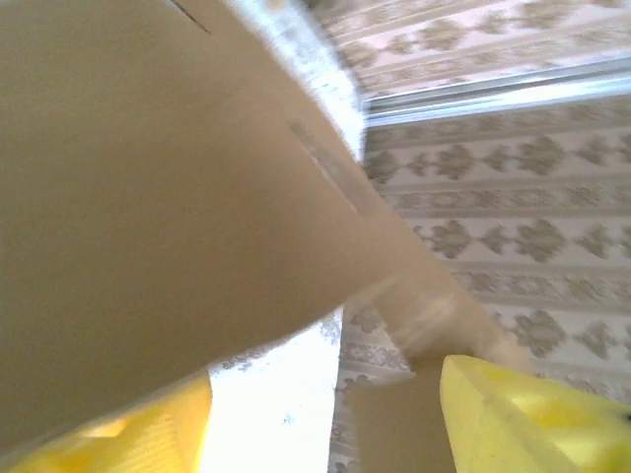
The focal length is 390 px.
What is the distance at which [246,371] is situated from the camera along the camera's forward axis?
43.8cm

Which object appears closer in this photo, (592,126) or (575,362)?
(575,362)

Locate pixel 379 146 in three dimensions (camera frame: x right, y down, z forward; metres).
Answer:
(0.120, -0.182, 0.768)

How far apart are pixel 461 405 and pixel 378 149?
724mm

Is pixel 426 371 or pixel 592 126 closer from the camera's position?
pixel 426 371

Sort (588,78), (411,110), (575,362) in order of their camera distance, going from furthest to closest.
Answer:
(411,110) → (588,78) → (575,362)

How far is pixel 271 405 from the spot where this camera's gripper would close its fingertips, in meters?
0.43

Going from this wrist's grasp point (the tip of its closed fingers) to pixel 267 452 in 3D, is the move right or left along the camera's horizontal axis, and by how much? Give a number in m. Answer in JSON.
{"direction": "left", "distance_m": 0.066}

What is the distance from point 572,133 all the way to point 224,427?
2.138 feet

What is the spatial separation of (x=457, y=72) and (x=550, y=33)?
0.469 feet

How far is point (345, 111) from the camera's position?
2.142ft

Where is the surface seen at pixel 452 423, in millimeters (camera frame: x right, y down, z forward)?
(31, 43, 88)

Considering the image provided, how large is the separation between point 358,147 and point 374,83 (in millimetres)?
124

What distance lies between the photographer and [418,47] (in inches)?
23.76

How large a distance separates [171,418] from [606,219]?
0.66 m

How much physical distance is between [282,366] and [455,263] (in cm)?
33.2

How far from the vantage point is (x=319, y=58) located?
1.876 ft

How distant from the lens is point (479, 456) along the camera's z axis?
73 millimetres

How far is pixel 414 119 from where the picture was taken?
74.0cm

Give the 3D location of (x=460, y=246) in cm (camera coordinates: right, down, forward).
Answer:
(23.8, 1.6, 64.2)

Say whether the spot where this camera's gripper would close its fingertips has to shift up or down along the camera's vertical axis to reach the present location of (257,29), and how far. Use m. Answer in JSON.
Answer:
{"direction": "up", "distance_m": 0.277}

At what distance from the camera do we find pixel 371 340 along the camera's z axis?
68.0cm

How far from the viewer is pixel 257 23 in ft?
1.46

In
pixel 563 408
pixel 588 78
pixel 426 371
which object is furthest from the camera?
pixel 588 78

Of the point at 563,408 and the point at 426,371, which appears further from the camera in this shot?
the point at 426,371

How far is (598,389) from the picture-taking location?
507 mm

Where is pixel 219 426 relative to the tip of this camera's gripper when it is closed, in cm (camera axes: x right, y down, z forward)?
(-10.6, 16.4, 30.6)
